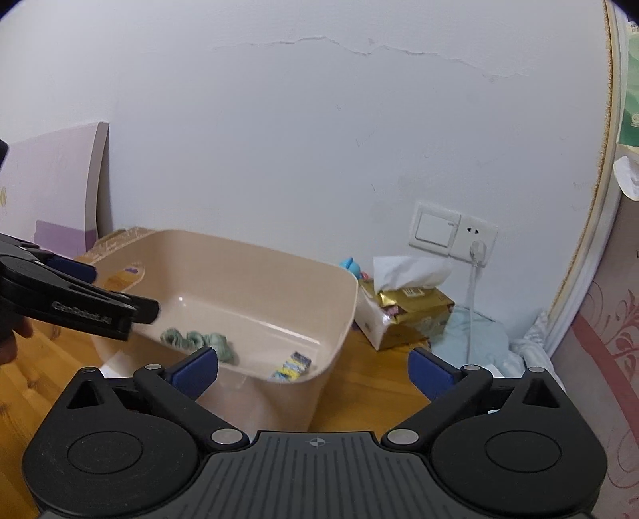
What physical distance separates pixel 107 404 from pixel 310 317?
33.6 centimetres

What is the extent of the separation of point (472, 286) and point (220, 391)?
53.8 cm

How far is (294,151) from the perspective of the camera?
53.2 cm

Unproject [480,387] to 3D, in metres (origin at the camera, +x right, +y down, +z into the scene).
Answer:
(0.049, 0.032, 0.076)

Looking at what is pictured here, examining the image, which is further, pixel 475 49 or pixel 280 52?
pixel 280 52

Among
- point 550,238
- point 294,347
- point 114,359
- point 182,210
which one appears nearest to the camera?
point 114,359

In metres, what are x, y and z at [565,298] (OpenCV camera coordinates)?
(0.562, 0.040, 0.505)

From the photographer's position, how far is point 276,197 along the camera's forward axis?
1.907 ft

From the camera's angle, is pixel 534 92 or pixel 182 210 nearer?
pixel 534 92

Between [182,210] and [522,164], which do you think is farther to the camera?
[182,210]

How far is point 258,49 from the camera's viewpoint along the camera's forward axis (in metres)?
0.445

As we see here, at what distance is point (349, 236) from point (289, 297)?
9.62 inches

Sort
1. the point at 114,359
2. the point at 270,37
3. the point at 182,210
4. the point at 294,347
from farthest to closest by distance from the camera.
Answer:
the point at 182,210
the point at 270,37
the point at 294,347
the point at 114,359

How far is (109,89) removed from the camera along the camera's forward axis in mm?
521

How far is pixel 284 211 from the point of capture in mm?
592

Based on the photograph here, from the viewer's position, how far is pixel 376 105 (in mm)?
461

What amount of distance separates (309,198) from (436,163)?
25.3 cm

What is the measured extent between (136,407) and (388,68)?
57.5 centimetres

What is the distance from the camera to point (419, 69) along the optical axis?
41.1 centimetres

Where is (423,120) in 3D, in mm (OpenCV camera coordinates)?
(188, -288, 455)

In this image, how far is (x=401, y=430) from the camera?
60 mm

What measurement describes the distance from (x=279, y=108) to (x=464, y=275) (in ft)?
1.622

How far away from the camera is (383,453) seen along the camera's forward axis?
52 millimetres
